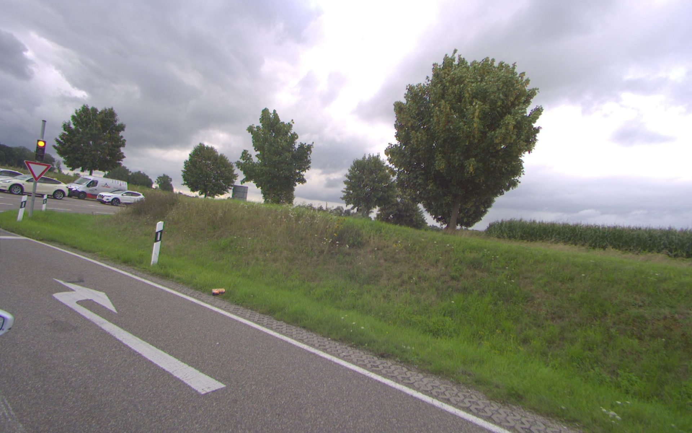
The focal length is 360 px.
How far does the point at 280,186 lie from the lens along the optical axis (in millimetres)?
21202

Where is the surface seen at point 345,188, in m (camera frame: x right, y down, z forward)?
(-0.21, -4.52, 43.96)

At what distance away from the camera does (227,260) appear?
32.8 ft

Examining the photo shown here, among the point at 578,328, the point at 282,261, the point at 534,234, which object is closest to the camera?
the point at 578,328

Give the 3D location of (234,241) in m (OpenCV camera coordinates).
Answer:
(-3.61, 0.46, 11.31)

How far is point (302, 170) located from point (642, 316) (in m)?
18.9

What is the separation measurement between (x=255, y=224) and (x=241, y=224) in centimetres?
58

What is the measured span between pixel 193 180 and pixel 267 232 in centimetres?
5350

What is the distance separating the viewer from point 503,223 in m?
28.3

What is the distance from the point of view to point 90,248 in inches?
362

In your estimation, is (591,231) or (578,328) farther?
(591,231)

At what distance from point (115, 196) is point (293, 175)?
22.0 meters

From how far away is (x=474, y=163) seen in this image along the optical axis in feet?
49.9

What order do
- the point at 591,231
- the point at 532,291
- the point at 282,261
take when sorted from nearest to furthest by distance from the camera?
the point at 532,291, the point at 282,261, the point at 591,231

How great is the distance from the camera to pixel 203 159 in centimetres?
6115

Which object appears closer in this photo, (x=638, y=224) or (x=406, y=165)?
(x=406, y=165)

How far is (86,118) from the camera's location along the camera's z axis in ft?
149

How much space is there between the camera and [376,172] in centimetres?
4377

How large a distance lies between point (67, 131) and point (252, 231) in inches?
1856

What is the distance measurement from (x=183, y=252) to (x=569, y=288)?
10.1 m

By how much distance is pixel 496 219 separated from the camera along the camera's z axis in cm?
2831

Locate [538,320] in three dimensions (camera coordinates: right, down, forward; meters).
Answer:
(3.13, 1.48, 5.82)
